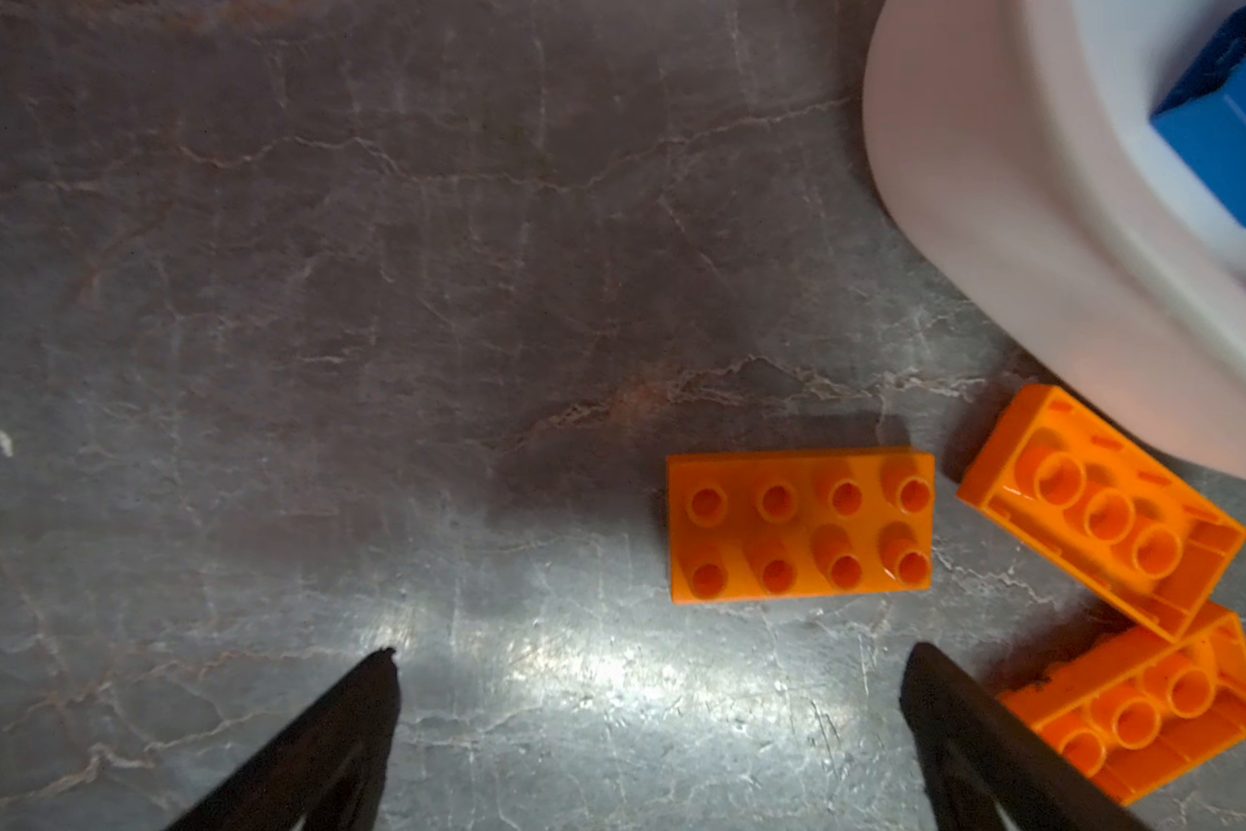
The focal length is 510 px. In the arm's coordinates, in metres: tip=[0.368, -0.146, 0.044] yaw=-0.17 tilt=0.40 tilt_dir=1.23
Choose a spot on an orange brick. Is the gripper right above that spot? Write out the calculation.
Orange brick: at (790, 522)
Where the gripper would land: (636, 589)
Offset right in the image ~ 0.035 m
Offset up in the image ~ 0.018 m
Image right, in the arm's axes = (cos(yaw), sin(yaw)) = (cos(-0.17), sin(-0.17)) = (0.986, -0.169)
Image up, in the arm's axes = (-sin(yaw), cos(yaw)) = (0.169, 0.986)
Move = offset right * image right + offset up * image up = 0.035 * (0.986, -0.169) + 0.018 * (0.169, 0.986) = (0.038, 0.012) m
Target = tip + move = (0.368, -0.146) + (0.038, 0.012) = (0.406, -0.134) m
Distance to move = sqrt(0.038**2 + 0.012**2) = 0.040 m
Lined up (within 0.02 m)? 0.040 >= 0.02, so no
